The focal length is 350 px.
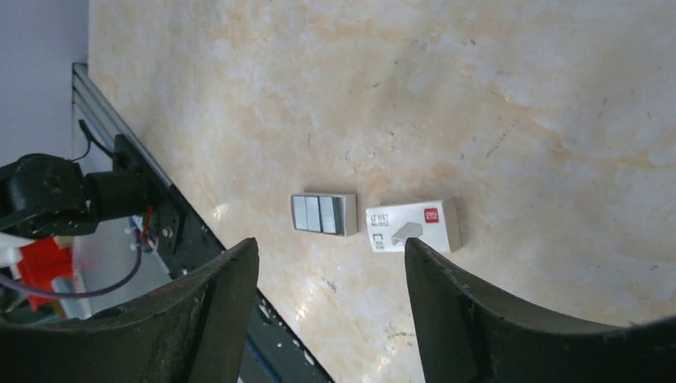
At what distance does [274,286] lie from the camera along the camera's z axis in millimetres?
336

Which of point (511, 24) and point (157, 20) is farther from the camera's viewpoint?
point (157, 20)

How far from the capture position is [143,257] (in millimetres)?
528

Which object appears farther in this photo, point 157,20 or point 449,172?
point 157,20

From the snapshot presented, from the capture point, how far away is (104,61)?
521 mm

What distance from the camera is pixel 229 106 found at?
33.5 cm

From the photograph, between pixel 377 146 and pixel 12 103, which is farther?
pixel 12 103

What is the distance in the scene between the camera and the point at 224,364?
0.10 metres

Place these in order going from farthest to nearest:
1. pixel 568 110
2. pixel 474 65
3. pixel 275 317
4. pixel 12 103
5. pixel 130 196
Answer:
1. pixel 12 103
2. pixel 130 196
3. pixel 275 317
4. pixel 474 65
5. pixel 568 110

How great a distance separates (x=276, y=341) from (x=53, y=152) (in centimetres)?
61.6

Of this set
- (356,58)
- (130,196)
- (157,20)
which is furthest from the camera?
(130,196)

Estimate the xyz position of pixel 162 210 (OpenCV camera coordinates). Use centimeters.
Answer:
(-22.6, 2.4, 45.0)

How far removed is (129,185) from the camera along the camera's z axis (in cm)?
44.4

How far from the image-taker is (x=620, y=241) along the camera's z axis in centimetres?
15.7

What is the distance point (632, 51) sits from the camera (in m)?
0.14

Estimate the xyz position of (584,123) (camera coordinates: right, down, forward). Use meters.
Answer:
(0.113, -0.031, 0.159)

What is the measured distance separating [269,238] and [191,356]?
0.25m

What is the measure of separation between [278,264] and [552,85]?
255mm

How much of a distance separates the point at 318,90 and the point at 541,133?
153 millimetres

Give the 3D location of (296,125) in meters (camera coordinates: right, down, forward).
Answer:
(-0.033, -0.052, 0.281)

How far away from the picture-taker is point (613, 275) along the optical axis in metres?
0.16

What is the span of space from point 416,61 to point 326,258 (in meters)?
0.16

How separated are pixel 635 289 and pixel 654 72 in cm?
9.4
